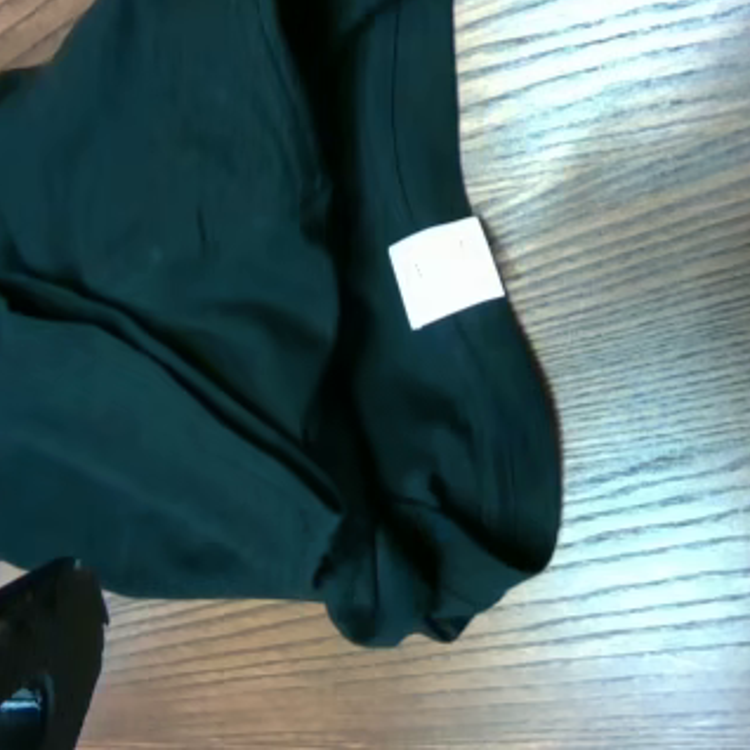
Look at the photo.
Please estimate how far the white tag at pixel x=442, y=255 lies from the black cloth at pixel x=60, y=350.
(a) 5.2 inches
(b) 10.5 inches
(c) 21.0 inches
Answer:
(a)
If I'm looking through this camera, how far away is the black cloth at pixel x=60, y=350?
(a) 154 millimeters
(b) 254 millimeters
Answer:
(b)
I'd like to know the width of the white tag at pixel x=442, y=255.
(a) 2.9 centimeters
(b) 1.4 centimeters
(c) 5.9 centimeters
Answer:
(a)
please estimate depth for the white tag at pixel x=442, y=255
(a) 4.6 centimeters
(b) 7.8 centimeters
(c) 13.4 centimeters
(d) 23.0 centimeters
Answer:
(d)
